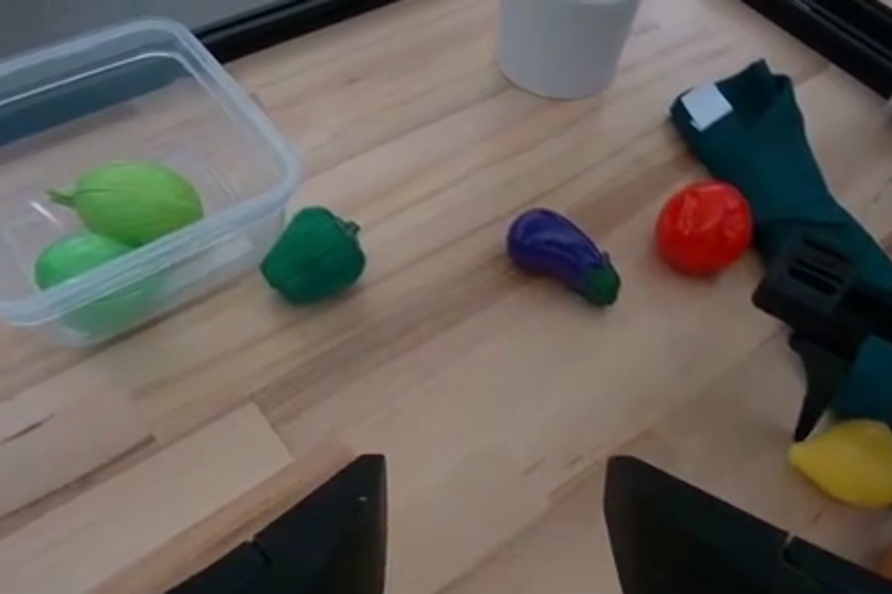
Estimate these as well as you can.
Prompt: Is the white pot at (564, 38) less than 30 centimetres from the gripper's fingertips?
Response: no

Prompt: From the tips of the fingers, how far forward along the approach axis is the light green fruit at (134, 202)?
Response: 26.7 centimetres

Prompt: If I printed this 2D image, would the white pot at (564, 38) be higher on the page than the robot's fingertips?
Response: yes

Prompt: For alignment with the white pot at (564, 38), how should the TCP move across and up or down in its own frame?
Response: 7.5 centimetres right, 11.9 centimetres up

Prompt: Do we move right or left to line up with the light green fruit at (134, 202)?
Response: left

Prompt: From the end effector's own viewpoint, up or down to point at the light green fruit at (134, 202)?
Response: up

